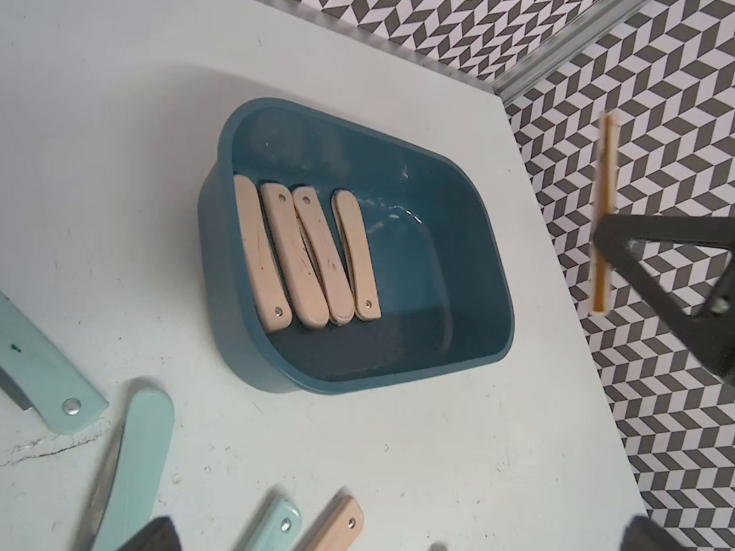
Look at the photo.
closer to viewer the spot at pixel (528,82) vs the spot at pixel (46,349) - the spot at pixel (46,349)
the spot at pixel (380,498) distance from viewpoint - 32.0 centimetres
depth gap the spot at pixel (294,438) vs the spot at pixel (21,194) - 5.9 centimetres
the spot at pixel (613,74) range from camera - 63.8 centimetres
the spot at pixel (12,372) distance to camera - 19.9 centimetres
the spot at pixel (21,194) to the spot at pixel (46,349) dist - 7.8 centimetres
